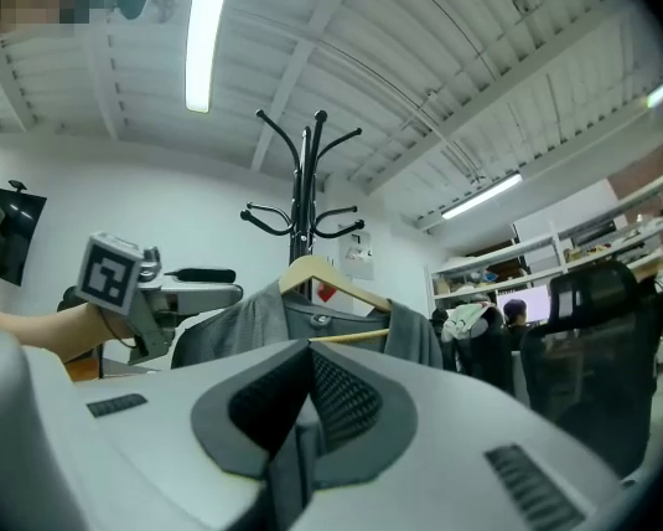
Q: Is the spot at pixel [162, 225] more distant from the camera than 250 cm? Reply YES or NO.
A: NO
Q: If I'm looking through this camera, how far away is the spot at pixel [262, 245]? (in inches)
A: 67.4 in
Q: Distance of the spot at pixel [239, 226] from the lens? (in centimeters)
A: 163.5 cm
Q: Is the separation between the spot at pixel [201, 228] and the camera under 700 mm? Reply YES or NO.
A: NO
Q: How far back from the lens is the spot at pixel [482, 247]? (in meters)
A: 3.440 m
